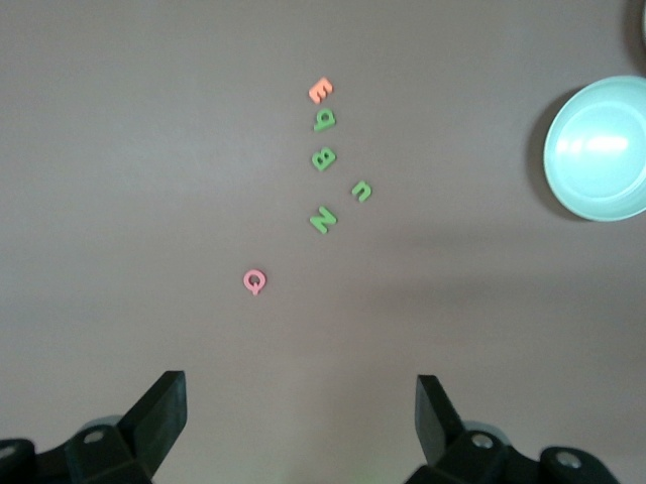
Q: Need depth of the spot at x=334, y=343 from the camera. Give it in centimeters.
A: 62.5 centimeters.
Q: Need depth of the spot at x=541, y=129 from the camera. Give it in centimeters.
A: 57.3 centimeters.
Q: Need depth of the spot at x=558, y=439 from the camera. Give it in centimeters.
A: 64.5 centimeters.
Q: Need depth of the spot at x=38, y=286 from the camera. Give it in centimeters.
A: 61.6 centimeters.
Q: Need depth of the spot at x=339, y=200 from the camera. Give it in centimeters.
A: 59.1 centimeters.
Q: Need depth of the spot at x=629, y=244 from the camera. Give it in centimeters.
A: 59.7 centimeters.
